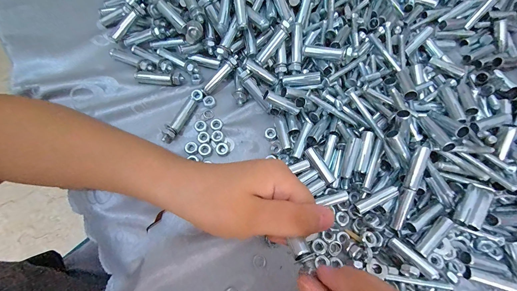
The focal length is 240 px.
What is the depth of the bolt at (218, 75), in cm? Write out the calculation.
Edges: (237, 55), (204, 95)
True size: about 5.7 cm
Apparent size = sqrt((237 - 204)^2 + (95 - 55)^2) = 52 px
Distance = focal length * true size / apparent size = 240 * 5.7 / 52 = 26.3 cm
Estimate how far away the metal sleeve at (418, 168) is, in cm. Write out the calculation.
Edges: (424, 146), (409, 189)
True size: about 4.0 cm
Apparent size = sqrt((424 - 409)^2 + (189 - 146)^2) = 46 px
Distance = focal length * true size / apparent size = 240 * 4.0 / 46 = 20.9 cm
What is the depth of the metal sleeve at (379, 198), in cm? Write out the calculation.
Edges: (357, 209), (398, 188)
True size: about 4.2 cm
Apparent size = sqrt((398 - 357)^2 + (209 - 188)^2) = 46 px
Distance = focal length * true size / apparent size = 240 * 4.2 / 46 = 21.9 cm
